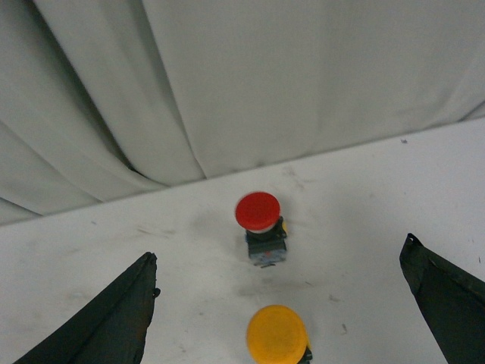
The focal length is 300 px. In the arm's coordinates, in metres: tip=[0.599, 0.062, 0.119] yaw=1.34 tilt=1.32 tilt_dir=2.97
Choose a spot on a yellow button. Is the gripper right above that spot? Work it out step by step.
Yellow button: at (277, 332)
Spot straight below the gripper: (293, 354)
Error right in the picture ~ -0.008 m
Error up in the picture ~ 0.012 m
Picture right, in the arm's axes = (cos(yaw), sin(yaw)) = (cos(1.34), sin(1.34)) = (0.229, 0.973)
Picture up, in the arm's axes = (-sin(yaw), cos(yaw)) = (-0.973, 0.229)
Move = error right * picture right + error up * picture up = -0.008 * (0.229, 0.973) + 0.012 * (-0.973, 0.229) = (-0.014, -0.005) m
Target = tip + move = (0.599, 0.062) + (-0.014, -0.005) = (0.585, 0.057) m
Distance to move = sqrt((-0.014)**2 + (-0.005)**2) = 0.015 m
Lined up (within 0.02 m)? 0.015 < 0.02, so yes
